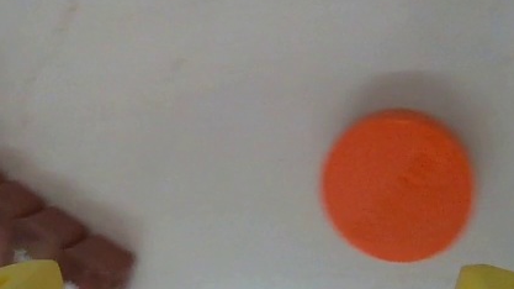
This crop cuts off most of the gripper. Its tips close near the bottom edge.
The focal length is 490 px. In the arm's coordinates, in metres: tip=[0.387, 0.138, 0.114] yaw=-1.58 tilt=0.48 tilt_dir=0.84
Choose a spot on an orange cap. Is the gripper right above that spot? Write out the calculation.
Orange cap: pixel (397, 184)
Going straight down, the gripper lands at: (341, 179)
Error right in the picture ≈ 0.019 m
Error up in the picture ≈ 0.000 m
Picture right, in the arm's axes = (cos(yaw), sin(yaw)) = (cos(-1.58), sin(-1.58)) = (-0.009, -1.000)
Picture up, in the arm's axes = (-sin(yaw), cos(yaw)) = (1.000, -0.009)
Move = error right · picture right + error up · picture up = 0.019 · (-0.009, -1.000) + 0.000 · (1.000, -0.009) = (0.000, -0.019) m
New position = tip + move = (0.387, 0.138) + (0.000, -0.019) = (0.387, 0.119) m
Length of the move = √(0.000² + (-0.019)²) = 0.019 m
Lined up (within 0.02 m)? 0.019 < 0.02, so yes
